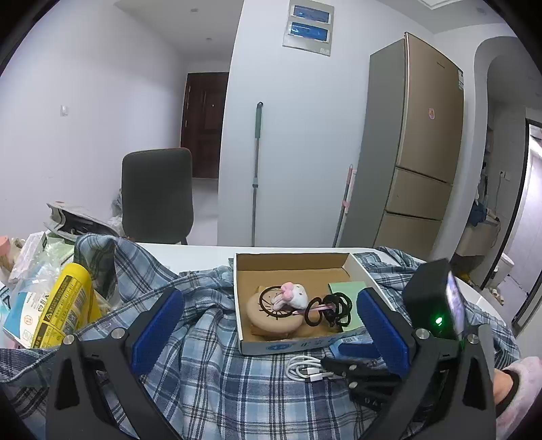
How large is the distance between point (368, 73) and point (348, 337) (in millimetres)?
1622

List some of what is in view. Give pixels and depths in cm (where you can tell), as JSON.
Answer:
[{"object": "box", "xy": [291, 345], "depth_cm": 23.3}, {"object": "dark chair", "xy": [158, 196], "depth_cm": 90.1}, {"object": "white table", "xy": [190, 254], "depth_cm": 43.1}, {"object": "cable", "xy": [300, 369]}, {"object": "yellow bottle", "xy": [64, 305]}, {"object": "sleeve", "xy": [522, 389]}]

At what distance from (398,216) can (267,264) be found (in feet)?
3.15

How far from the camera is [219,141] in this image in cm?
362.1

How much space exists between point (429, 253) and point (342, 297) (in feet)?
4.40

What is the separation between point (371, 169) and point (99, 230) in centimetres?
136.8

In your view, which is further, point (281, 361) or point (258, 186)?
point (258, 186)

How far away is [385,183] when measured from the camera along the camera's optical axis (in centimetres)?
101.3

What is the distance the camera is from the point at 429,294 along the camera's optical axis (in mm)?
92

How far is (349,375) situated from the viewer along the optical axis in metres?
0.15

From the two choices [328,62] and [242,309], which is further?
[328,62]

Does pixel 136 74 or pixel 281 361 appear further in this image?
pixel 136 74

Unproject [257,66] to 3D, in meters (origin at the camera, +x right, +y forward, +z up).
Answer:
(-0.083, 1.050, 1.055)

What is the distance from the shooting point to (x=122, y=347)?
0.180 ft

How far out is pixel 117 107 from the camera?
1.46m

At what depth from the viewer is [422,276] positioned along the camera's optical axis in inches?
4.72

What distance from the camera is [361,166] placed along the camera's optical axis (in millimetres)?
1299

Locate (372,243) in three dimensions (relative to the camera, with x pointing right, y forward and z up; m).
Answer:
(0.606, 1.135, -0.088)
